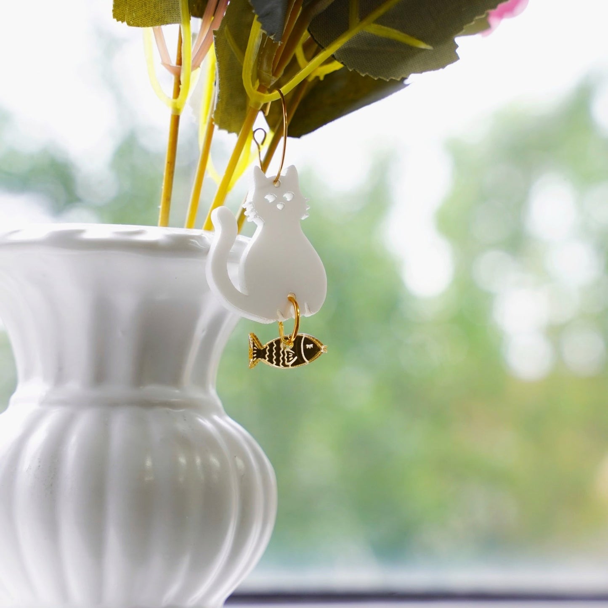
Query: The gold wire loop located at <285, 136> is how far from the gold fish charm located at <285, 351> in millimeters? Just the number.
Result: 55
Query: Could you tell me whether the white acrylic cat charm located at <269, 255> would fit into a gap 50 mm wide?
Result: yes
Query: wondering how long the gold fish charm located at <285, 351> is
(Unit: millimeters) Just the number.
Result: 19
Query: How long does the gold jump ring measure from end to end in millimeters? Just the number.
Result: 13
Query: From the image, estimate how long the gold wire loop located at <285, 136> really is. (Unit: millimeters) Just the number.
Result: 23
Query: Guess how far the green fabric leaf located at <334, 100> is from the lens. (Unit: millimeters) Just the number.
Result: 304
